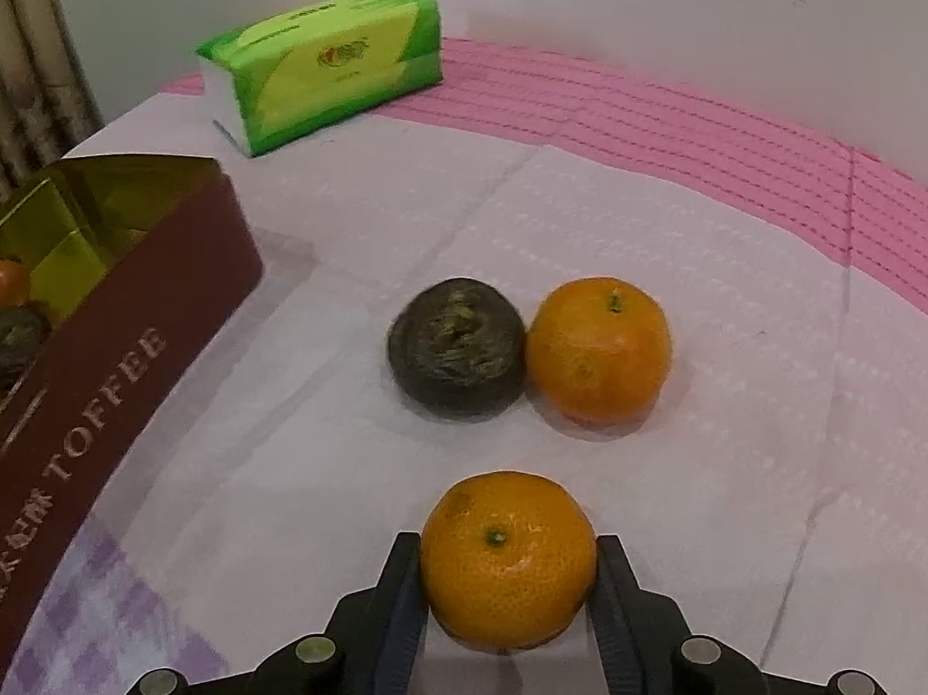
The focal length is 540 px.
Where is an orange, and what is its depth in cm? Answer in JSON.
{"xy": [504, 540], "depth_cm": 9.9}
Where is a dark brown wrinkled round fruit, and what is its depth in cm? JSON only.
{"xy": [457, 349], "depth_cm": 14.0}
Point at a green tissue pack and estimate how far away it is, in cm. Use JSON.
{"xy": [287, 75], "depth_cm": 22.7}
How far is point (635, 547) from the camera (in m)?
0.13
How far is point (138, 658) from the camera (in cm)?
10.9
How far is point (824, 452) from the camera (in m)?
0.14
